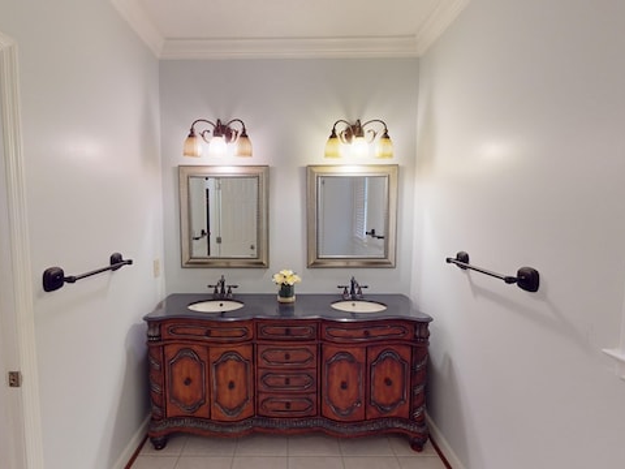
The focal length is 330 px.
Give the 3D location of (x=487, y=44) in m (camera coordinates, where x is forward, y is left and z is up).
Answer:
(1.65, -0.82, 0.90)

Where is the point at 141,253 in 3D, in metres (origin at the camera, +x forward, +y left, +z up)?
(2.07, 1.12, -0.12)

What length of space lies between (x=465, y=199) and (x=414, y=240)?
70 centimetres

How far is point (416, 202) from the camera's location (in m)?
2.50

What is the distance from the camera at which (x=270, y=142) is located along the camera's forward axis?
2.41 metres

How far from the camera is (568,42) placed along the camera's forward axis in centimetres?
121

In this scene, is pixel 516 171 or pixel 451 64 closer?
pixel 516 171

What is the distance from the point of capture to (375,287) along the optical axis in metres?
2.57

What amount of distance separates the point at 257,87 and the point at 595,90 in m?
1.89

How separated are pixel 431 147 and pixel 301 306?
1361mm

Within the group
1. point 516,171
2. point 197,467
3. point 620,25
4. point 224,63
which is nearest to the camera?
point 620,25

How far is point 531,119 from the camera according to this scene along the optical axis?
1.38 metres

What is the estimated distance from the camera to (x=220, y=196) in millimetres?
2414

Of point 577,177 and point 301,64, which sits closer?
point 577,177

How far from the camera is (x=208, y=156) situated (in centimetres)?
238

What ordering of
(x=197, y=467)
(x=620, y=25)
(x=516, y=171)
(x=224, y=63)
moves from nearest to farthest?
(x=620, y=25), (x=516, y=171), (x=197, y=467), (x=224, y=63)

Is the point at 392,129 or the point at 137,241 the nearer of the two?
the point at 137,241

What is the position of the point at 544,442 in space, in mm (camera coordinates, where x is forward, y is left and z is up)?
(1304, -845, -763)

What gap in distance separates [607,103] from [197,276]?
2351mm

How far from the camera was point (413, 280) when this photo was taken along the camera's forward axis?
2.55 m

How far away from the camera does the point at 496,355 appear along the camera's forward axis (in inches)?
62.9

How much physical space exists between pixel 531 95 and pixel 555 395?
111 cm

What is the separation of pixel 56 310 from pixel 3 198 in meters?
0.49
